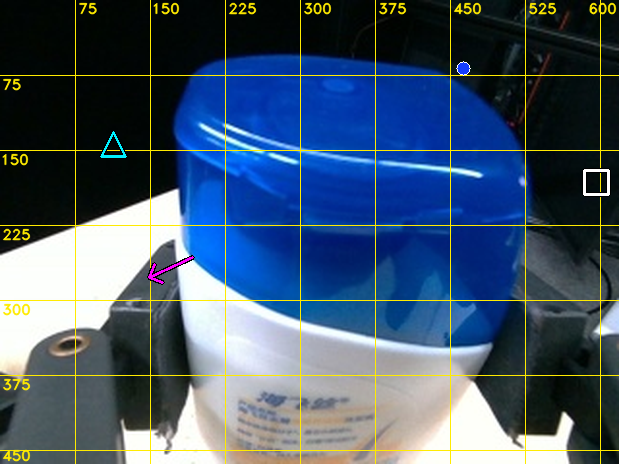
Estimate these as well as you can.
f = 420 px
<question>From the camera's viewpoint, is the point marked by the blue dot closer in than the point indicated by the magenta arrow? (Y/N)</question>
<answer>N</answer>
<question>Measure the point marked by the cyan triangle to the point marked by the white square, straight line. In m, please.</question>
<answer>~1.375 m</answer>
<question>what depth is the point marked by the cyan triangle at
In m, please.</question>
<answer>0.806 m or so.</answer>
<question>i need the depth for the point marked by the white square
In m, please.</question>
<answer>About 1.339 m.</answer>
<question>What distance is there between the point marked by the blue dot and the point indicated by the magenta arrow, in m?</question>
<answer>Roughly 1.287 m.</answer>
